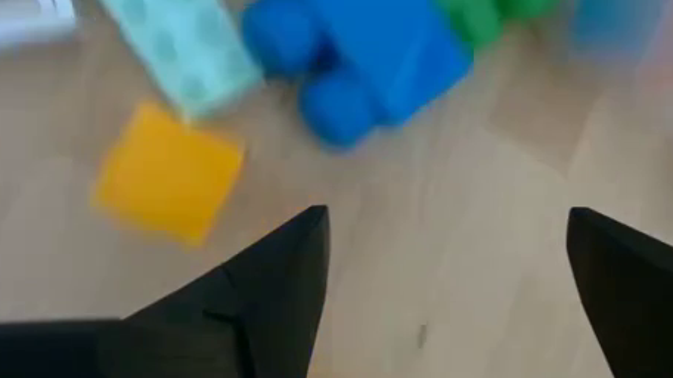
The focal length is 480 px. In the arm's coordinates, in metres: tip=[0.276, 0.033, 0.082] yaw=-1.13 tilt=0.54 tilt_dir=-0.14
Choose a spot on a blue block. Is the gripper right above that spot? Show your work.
Blue block: at (360, 39)
Where the gripper would land: (369, 211)
Error right in the image ≈ -0.012 m
Error up in the image ≈ 0.056 m
Image right, in the arm's axes = (cos(yaw), sin(yaw)) = (cos(-1.13), sin(-1.13)) = (0.427, -0.904)
Image up, in the arm's axes = (-sin(yaw), cos(yaw)) = (0.904, 0.427)
Move = error right × image right + error up × image up = -0.012 × (0.427, -0.904) + 0.056 × (0.904, 0.427) = (0.045, 0.035) m
New position = tip + move = (0.276, 0.033) + (0.045, 0.035) = (0.321, 0.068) m
Distance to move = √(0.045² + 0.035²) = 0.057 m
Lined up (within 0.02 m)? 0.057 ≥ 0.02, so no
